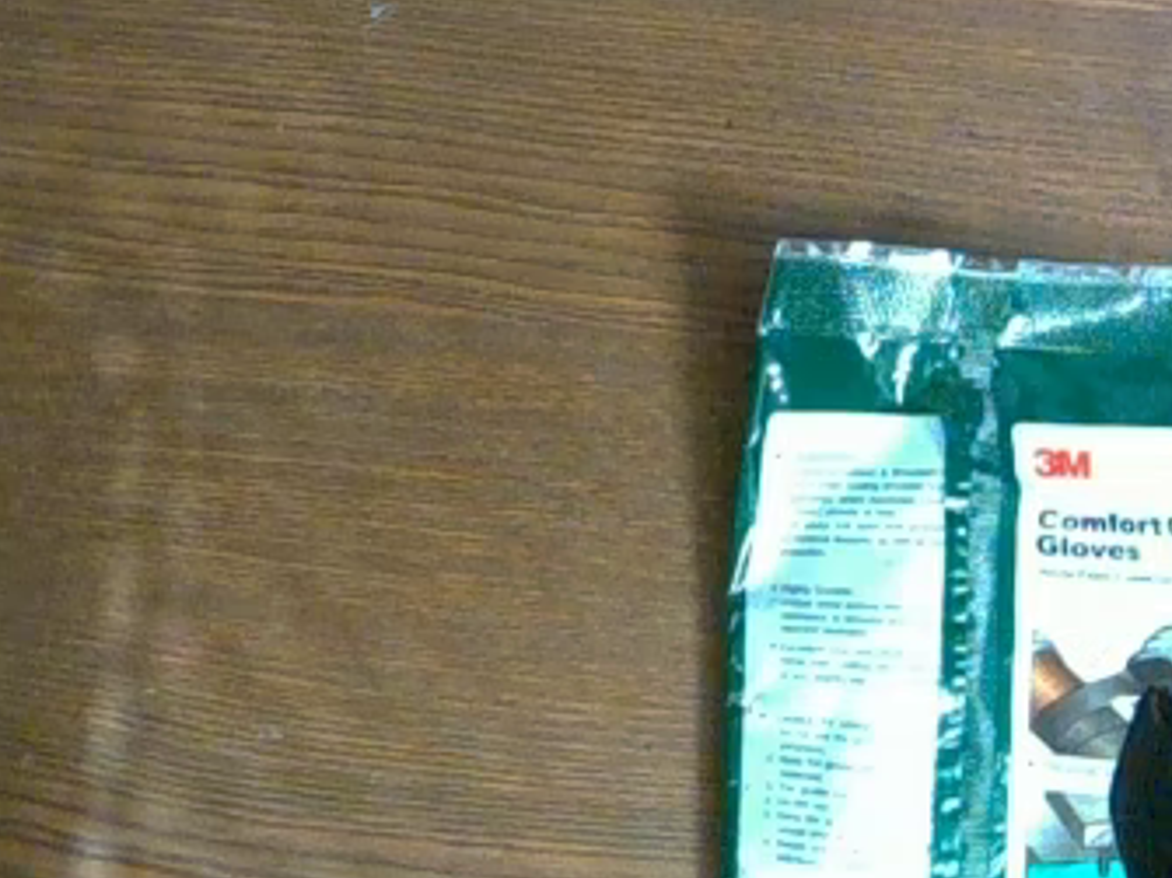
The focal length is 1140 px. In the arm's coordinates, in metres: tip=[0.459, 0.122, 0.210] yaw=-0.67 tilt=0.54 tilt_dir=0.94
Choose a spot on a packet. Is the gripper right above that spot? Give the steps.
Packet: pixel (984, 543)
Where the gripper would land: (497, 569)
Error right in the picture ≈ 0.128 m
Error up in the picture ≈ 0.009 m
Picture right, in the arm's axes = (cos(yaw), sin(yaw)) = (cos(-0.67), sin(-0.67)) = (0.784, -0.621)
Picture up, in the arm's axes = (-sin(yaw), cos(yaw)) = (0.621, 0.784)
Move = error right * picture right + error up * picture up = 0.128 * (0.784, -0.621) + 0.009 * (0.621, 0.784) = (0.106, -0.072) m
Target = tip + move = (0.459, 0.122) + (0.106, -0.072) = (0.565, 0.050) m
Length of the move = sqrt(0.106^2 + (-0.072)^2) = 0.128 m
Lined up (within 0.02 m)? 0.128 >= 0.02, so no
